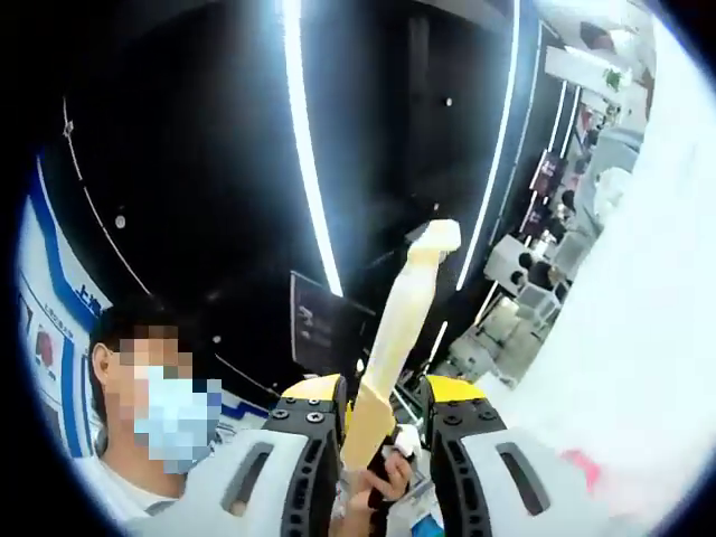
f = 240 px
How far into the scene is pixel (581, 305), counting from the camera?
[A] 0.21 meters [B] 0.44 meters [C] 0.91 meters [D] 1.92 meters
B
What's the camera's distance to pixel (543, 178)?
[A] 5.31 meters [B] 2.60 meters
B
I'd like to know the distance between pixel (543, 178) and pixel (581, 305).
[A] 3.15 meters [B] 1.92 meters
A
